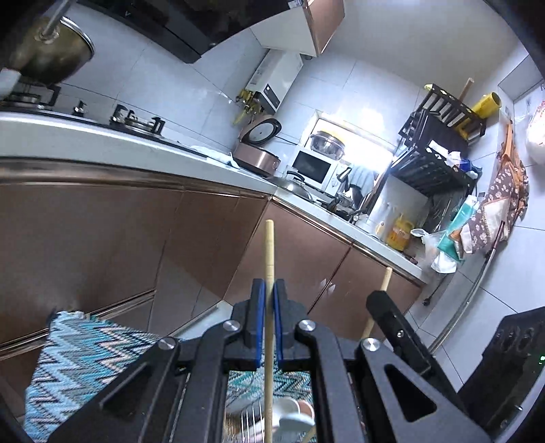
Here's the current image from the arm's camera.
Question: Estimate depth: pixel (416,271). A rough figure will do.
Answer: 80 cm

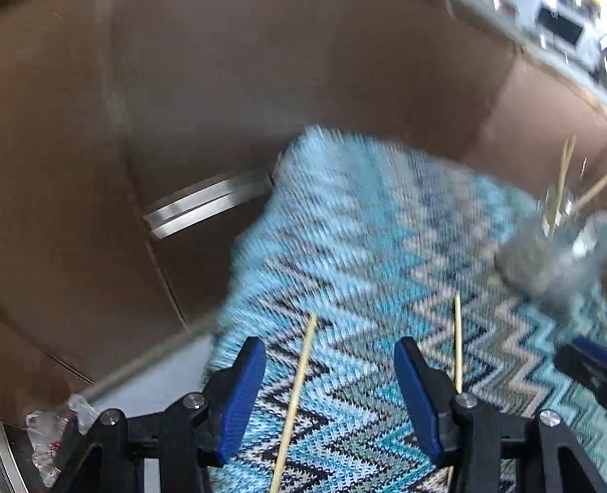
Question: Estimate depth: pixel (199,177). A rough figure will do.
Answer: 37 cm

